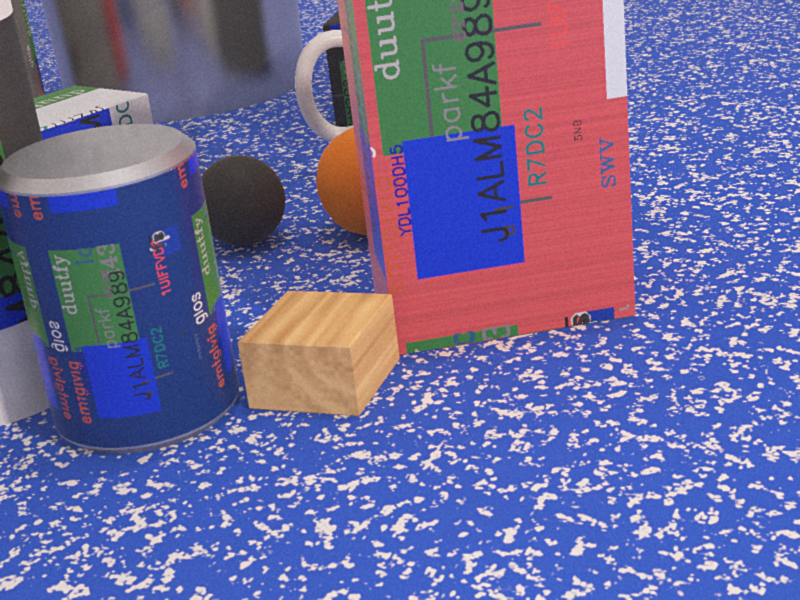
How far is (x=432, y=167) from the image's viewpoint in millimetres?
496

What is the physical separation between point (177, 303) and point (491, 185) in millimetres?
135

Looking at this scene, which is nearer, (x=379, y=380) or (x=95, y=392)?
(x=95, y=392)

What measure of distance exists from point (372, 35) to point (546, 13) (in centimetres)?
6.8

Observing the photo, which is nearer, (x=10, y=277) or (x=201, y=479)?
(x=201, y=479)

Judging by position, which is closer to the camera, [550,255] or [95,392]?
[95,392]

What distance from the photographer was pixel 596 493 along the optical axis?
0.415 metres

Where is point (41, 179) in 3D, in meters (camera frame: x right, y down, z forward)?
(-0.124, -0.042, 0.433)

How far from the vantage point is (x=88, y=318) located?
0.448 m

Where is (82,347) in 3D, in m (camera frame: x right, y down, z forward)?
(-0.115, 0.017, 0.454)

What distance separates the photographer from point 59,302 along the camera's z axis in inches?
17.66

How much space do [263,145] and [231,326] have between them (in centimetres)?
29.6

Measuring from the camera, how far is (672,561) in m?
0.377

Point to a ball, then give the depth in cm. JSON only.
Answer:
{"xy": [243, 200], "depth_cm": 64.0}

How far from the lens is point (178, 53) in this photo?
0.913 metres

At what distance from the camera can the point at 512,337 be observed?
53.1 centimetres

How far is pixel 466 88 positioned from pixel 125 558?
8.54 inches

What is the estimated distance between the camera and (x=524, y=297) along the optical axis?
0.524 metres
